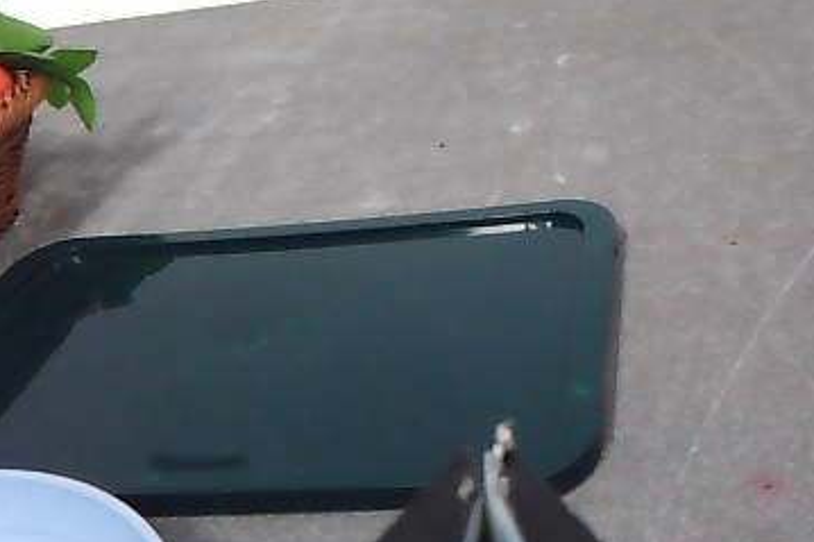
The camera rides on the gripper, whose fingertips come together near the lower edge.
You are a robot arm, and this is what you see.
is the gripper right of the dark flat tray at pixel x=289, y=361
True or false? True
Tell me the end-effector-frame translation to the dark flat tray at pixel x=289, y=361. 0.071 m left, 0.088 m down, 0.226 m forward
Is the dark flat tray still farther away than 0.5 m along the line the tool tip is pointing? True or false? False
